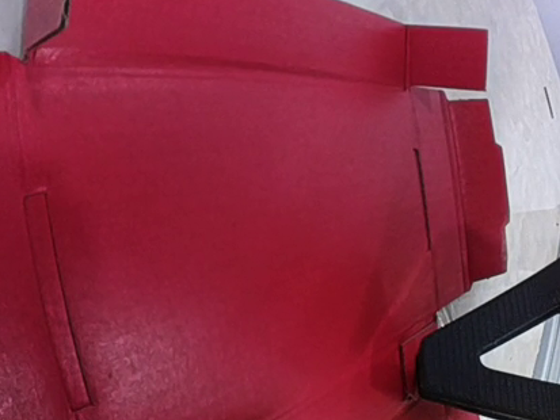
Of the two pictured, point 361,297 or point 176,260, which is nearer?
point 176,260

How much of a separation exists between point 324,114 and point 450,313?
9.4 centimetres

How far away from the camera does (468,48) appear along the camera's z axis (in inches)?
5.83

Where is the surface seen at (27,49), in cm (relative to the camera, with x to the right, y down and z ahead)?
(-4.1, -2.7, 6.8)

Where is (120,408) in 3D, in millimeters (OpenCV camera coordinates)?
(-28, 34, 74)

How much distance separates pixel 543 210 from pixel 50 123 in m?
0.33

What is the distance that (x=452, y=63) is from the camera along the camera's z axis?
5.90 inches

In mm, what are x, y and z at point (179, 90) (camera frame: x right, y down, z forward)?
(-20, -23, 90)

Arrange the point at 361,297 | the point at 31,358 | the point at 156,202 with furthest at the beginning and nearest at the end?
the point at 361,297
the point at 156,202
the point at 31,358

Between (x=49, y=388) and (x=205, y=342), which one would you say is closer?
(x=49, y=388)

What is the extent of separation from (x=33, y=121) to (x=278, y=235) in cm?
5.8

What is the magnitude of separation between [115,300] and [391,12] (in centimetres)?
14.8

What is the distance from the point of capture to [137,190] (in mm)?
82

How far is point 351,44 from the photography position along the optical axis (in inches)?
5.15

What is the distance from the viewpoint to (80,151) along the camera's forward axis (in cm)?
7.5

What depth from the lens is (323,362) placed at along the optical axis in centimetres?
11.4

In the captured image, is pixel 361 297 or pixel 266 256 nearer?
pixel 266 256

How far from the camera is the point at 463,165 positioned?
178 millimetres

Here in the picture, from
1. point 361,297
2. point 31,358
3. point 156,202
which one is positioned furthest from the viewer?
point 361,297

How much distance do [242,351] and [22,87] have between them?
0.07 m

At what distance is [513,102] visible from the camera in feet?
0.93

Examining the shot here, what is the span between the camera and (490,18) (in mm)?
278

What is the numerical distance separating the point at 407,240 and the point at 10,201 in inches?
4.52
